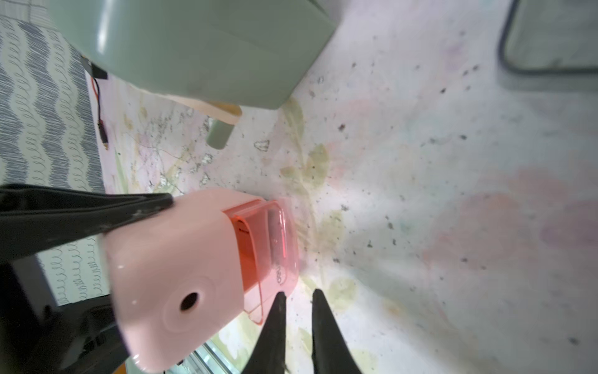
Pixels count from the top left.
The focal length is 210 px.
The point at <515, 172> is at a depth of 6.7 cm.
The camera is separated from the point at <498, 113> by 6.8 cm.
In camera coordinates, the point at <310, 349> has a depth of 13.7 cm.
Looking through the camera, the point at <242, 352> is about 19.4 cm away.
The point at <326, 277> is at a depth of 12.1 cm.
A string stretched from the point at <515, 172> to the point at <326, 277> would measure 9.3 cm.
